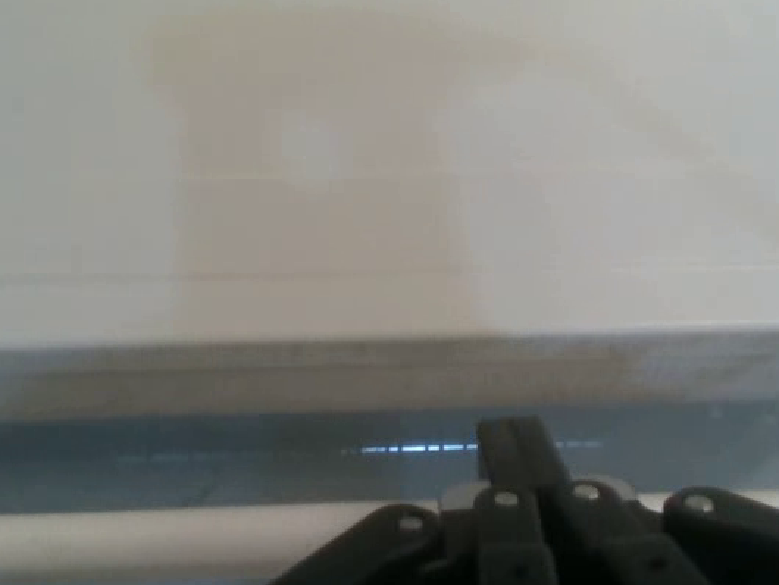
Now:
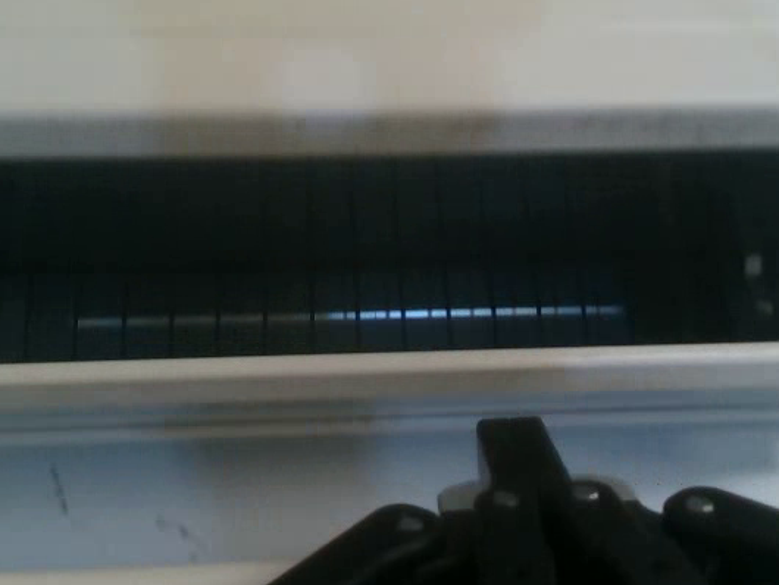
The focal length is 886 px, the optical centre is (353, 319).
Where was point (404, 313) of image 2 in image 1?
[402, 448]
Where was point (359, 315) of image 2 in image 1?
[361, 450]
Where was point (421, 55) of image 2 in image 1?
[388, 297]
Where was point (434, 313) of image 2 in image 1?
[429, 448]
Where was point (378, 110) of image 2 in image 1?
[354, 341]
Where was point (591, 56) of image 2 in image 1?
[522, 297]
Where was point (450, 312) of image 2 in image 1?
[444, 447]
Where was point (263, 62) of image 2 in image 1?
[265, 304]
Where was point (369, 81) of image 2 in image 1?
[348, 318]
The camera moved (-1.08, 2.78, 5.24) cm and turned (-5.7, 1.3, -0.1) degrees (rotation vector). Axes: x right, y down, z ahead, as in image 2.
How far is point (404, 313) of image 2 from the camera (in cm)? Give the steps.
Match in image 1: (402, 448)
Lens distortion: small
Without the rotation = (402, 448) rotated by (5.7, -1.3, 0.1) degrees = (381, 359)
Shift in y = 359 − 313 = 46 px
Pixels from centre = 359 − 319 = 40 px
Depth = (focal length × move down − pixels from centre × move ahead) ÷ shift = (886 × 2.78 − 40 × 5.24) ÷ 46 = (2463.08 − 209.6) ÷ 46 = 2253.48 ÷ 46 = 49.0 cm
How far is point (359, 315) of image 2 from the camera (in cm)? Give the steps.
Match in image 1: (361, 450)
Lens distortion: small
Without the rotation = (361, 450) rotated by (5.7, -1.3, 0.1) degrees = (341, 361)
Shift in y = 361 − 315 = 46 px
Pixels from centre = 361 − 319 = 42 px
Depth = (focal length × move down − pixels from centre × move ahead) ÷ shift = (886 × 2.78 − 42 × 5.24) ÷ 46 = (2463.08 − 220.08) ÷ 46 = 2243 ÷ 46 = 48.8 cm
